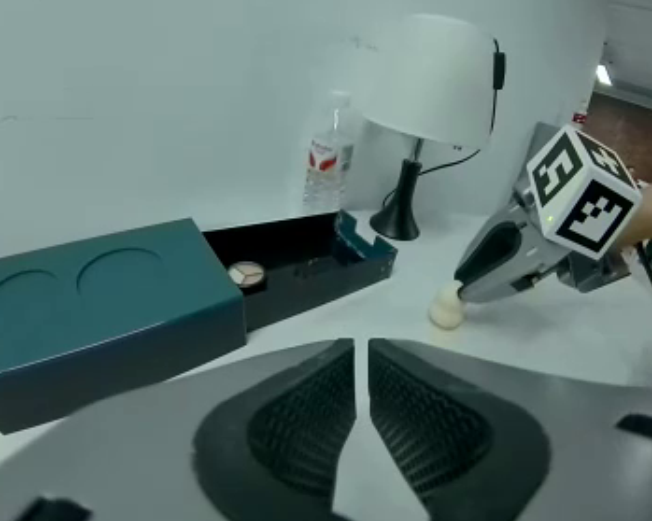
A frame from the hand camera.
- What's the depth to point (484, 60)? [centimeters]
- About 29.0cm
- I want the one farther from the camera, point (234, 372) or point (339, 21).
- Point (339, 21)
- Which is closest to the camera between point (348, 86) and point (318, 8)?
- Point (318, 8)
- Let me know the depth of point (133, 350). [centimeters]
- About 20.1cm
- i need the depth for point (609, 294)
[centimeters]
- About 40.2cm
